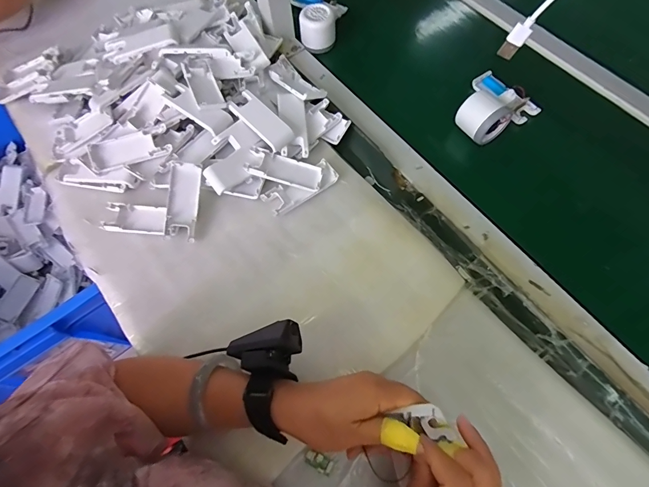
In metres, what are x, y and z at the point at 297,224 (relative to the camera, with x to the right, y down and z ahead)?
(-0.036, -0.024, 0.475)

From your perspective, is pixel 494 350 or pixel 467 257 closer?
pixel 494 350

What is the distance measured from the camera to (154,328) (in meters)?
0.430

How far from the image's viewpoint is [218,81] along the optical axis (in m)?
0.522

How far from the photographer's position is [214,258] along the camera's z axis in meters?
0.463

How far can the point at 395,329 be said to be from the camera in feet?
1.359

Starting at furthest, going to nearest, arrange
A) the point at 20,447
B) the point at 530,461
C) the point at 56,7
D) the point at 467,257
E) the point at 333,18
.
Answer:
the point at 56,7
the point at 333,18
the point at 467,257
the point at 530,461
the point at 20,447

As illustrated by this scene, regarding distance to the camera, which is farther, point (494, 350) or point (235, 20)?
point (235, 20)

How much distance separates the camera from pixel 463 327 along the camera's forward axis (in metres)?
0.415

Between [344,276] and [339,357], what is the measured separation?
0.096 meters

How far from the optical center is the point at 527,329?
418 millimetres

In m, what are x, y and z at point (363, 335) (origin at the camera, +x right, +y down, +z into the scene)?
(0.044, 0.104, 0.411)

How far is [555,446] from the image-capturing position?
1.229ft

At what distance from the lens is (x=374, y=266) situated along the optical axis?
44.2 centimetres

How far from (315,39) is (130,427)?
0.593 meters

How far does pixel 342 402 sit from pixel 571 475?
26.3 cm

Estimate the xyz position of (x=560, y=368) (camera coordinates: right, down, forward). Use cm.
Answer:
(26.2, 13.9, 40.0)

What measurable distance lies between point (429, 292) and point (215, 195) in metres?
0.306

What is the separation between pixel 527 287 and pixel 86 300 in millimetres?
573

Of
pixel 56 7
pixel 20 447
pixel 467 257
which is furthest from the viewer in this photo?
pixel 56 7

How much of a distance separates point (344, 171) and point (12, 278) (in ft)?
2.187

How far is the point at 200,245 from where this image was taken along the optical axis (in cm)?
47.1
